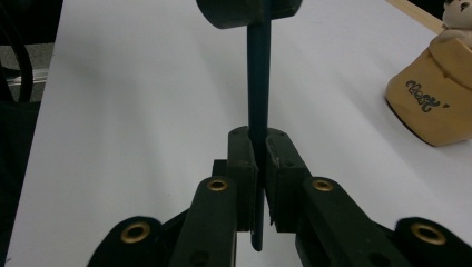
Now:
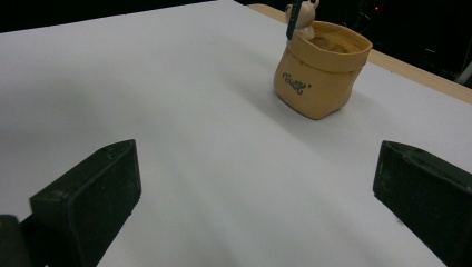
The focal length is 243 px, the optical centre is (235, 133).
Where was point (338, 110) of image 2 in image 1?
[465, 142]
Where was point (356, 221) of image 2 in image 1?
out of view
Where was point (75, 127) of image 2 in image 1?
[168, 88]
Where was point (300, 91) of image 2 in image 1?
[426, 108]
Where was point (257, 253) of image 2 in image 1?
out of view
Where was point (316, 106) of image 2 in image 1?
[443, 131]
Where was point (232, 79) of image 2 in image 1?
[334, 70]
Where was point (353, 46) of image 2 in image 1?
out of view
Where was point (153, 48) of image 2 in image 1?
hidden
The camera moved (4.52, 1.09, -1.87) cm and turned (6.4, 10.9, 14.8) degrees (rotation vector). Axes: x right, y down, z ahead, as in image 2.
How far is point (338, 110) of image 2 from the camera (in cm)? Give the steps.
Same point in image 1: (465, 142)
Lens distortion: small
With the camera's turn undone = (465, 142) rotated by (-6.4, -10.9, -14.8) degrees = (389, 120)
Parallax in x = 389 - 338 = 51 px
Pixels from centre = 389 - 235 = 154 px
Depth = (focal length * move right - pixels from centre * move ahead) / parallax = (243 * 4.52 - 154 * (-1.87)) / 51 = (1098.36 - (-287.98)) / 51 = 1386.34 / 51 = 27.2 cm
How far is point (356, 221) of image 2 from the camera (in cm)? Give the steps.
Same point in image 1: out of view, so can't triangulate
Estimated depth ~ 17.7 cm
